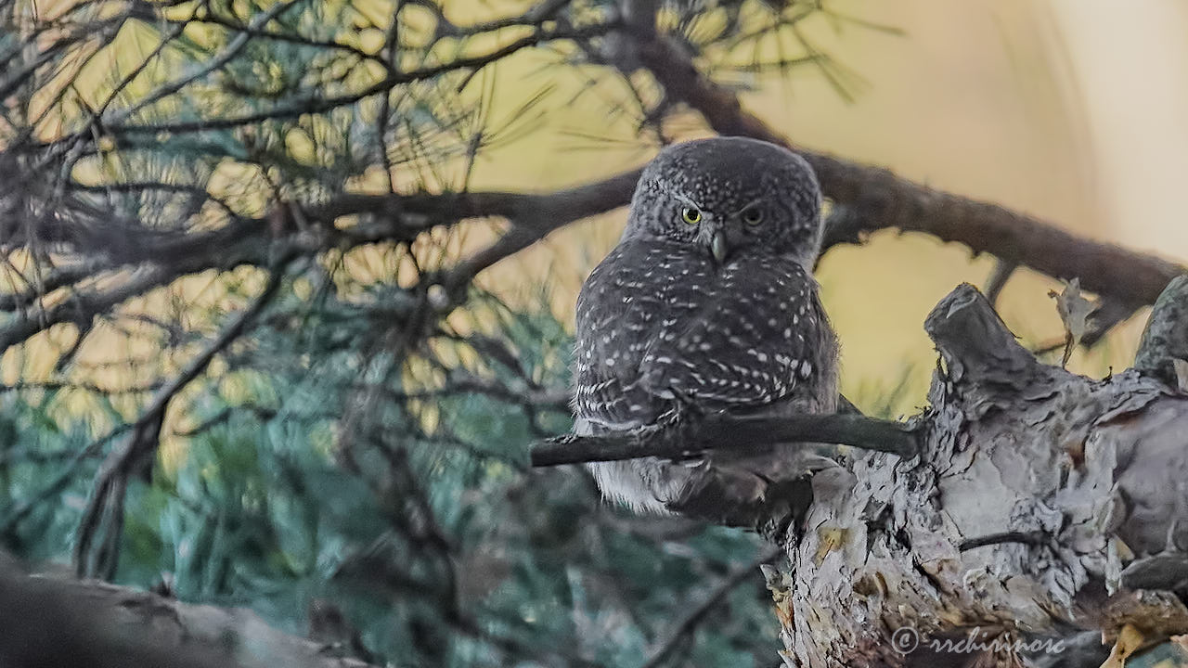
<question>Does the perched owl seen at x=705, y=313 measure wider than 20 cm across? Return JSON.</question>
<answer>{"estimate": false}</answer>
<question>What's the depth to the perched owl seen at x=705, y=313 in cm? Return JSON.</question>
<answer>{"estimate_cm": 49.2}</answer>
